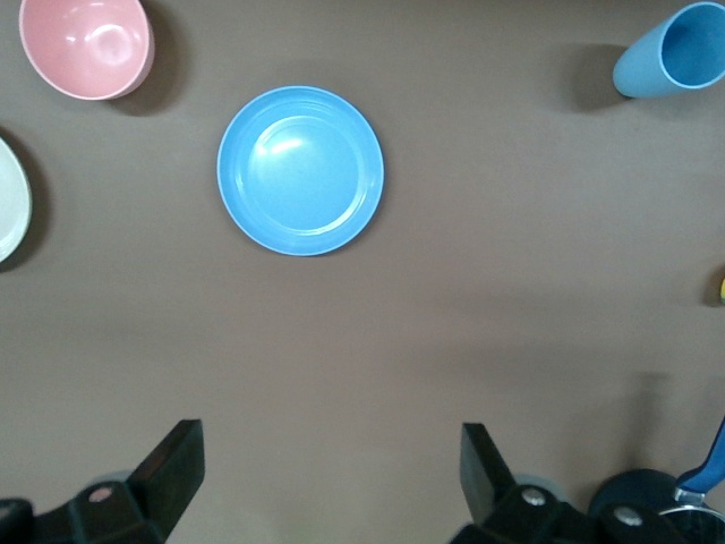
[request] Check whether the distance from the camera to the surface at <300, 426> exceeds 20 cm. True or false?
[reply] true
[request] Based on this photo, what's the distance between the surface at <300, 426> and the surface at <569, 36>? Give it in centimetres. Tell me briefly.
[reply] 60.2 cm or so.
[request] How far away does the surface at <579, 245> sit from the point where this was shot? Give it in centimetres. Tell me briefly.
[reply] 56.2 cm from the camera.
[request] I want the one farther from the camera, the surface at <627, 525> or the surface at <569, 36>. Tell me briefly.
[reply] My answer is the surface at <569, 36>.
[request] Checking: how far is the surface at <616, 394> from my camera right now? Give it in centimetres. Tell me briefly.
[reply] The surface at <616, 394> sits about 60.0 cm away.
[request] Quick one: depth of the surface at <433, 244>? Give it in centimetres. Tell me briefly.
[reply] I'd estimate 56.1 cm.
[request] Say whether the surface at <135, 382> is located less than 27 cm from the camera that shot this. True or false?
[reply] false
